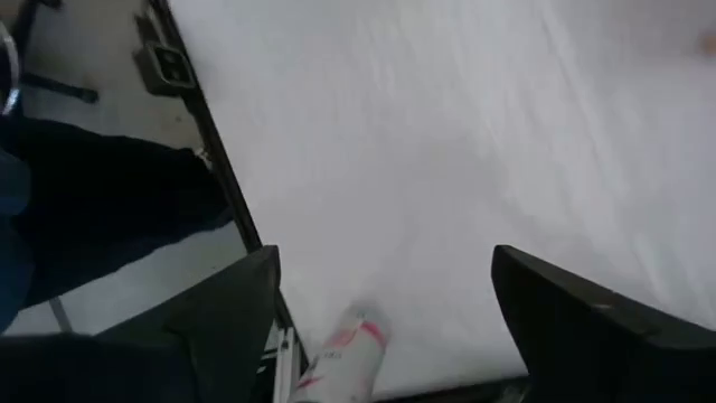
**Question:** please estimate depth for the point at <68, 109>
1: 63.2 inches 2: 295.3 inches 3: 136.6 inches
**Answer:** 1

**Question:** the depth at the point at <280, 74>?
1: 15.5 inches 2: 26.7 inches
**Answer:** 1

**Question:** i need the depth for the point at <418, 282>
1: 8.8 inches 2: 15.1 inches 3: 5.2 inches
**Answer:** 2

